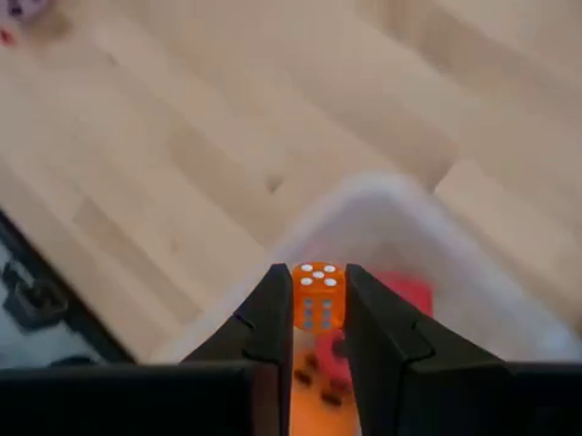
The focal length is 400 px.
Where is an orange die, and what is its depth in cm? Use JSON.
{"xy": [317, 276], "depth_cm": 9.9}
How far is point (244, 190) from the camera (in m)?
0.40
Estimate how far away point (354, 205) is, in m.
0.37
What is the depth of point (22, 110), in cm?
48.4
